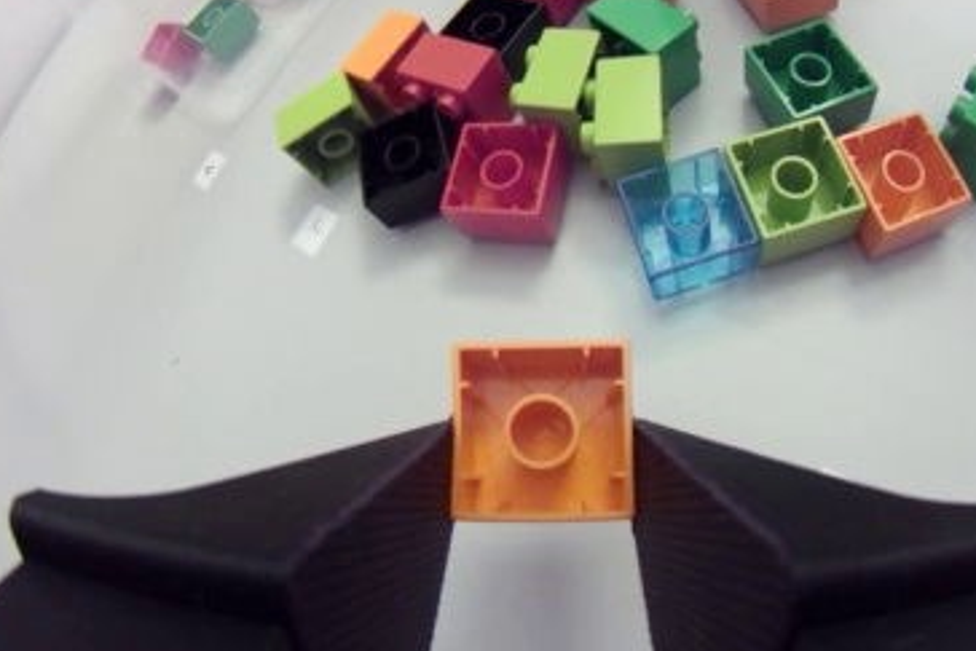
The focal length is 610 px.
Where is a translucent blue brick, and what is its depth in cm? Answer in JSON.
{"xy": [687, 215], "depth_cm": 17.3}
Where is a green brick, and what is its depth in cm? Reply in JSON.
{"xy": [800, 194], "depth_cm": 16.4}
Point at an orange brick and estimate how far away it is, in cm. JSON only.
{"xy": [540, 389], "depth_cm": 11.0}
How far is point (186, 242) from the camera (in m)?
0.242
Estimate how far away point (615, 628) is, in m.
0.145
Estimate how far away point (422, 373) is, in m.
0.187
